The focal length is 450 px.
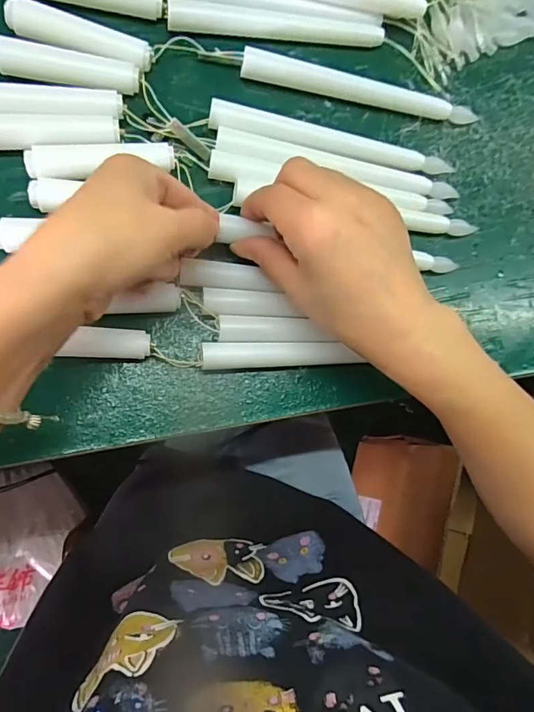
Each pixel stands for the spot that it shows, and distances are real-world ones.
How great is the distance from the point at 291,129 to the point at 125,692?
1.122 feet

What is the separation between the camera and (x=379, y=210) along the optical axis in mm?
246

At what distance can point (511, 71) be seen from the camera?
369mm

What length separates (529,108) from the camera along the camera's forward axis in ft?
1.205

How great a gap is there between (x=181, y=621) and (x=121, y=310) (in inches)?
8.01

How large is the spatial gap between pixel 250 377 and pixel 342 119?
19.1cm

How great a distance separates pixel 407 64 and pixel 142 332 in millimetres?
270

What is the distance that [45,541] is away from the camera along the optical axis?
0.813 metres

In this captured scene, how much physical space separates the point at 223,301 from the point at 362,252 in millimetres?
90

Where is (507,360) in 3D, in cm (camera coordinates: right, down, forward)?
(16.8, 0.5, 33.5)

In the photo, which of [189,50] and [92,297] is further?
[189,50]

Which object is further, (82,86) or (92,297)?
(82,86)

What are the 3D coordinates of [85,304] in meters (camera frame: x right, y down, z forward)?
(-0.081, -0.022, 0.197)

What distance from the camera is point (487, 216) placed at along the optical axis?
0.346 metres

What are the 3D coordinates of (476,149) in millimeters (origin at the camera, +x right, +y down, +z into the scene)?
(149, -146, 352)

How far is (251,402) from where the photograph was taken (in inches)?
11.42

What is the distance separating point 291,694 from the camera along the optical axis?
0.231 metres

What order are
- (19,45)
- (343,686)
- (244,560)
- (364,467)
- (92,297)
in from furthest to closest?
(364,467), (244,560), (19,45), (343,686), (92,297)

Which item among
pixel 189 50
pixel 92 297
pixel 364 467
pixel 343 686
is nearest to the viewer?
pixel 92 297

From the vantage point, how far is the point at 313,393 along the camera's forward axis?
30.0 centimetres

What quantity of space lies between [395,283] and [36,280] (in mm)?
168

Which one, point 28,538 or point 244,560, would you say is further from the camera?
point 28,538

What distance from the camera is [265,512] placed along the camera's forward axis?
460mm
